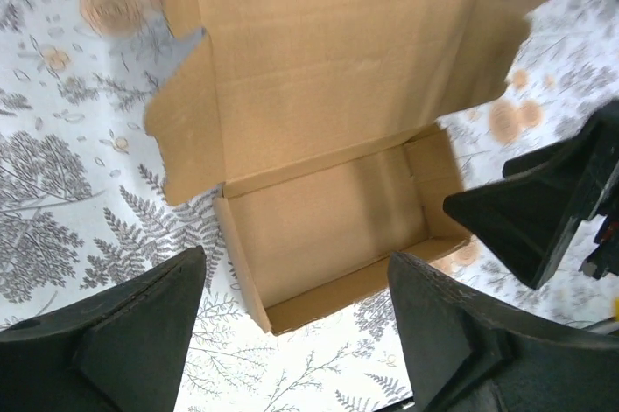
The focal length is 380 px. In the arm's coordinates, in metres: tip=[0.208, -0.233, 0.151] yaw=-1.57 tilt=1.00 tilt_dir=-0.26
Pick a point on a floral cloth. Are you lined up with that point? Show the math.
Floral cloth: at (52, 223)
Going straight down, the gripper lands at: (239, 254)
Offset right in the image ≈ -0.112 m
Offset up in the image ≈ 0.019 m
Image right, in the arm's axes = (cos(yaw), sin(yaw)) = (cos(-1.57), sin(-1.57)) = (0.001, -1.000)
Image up, in the arm's axes = (-sin(yaw), cos(yaw)) = (1.000, 0.001)
Move = offset right × image right + offset up × image up = -0.112 × (0.001, -1.000) + 0.019 × (1.000, 0.001) = (0.019, 0.112) m
Goal = tip + move = (0.208, -0.233) + (0.019, 0.112) = (0.227, -0.121) m
Distance to move = √(0.019² + 0.112²) = 0.114 m
Lined up (within 0.02 m)? 0.114 ≥ 0.02, so no
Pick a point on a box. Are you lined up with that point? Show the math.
Box: at (295, 109)
Going straight down, the gripper lands at: (239, 254)
Offset right in the image ≈ 0.022 m
Offset up in the image ≈ 0.085 m
Image right, in the arm's axes = (cos(yaw), sin(yaw)) = (cos(-1.57), sin(-1.57)) = (0.001, -1.000)
Image up, in the arm's axes = (-sin(yaw), cos(yaw)) = (1.000, 0.001)
Move = offset right × image right + offset up × image up = 0.022 × (0.001, -1.000) + 0.085 × (1.000, 0.001) = (0.085, -0.022) m
Goal = tip + move = (0.208, -0.233) + (0.085, -0.022) = (0.293, -0.255) m
Distance to move = √(0.085² + (-0.022)²) = 0.088 m
Lined up (within 0.02 m)? 0.088 ≥ 0.02, so no
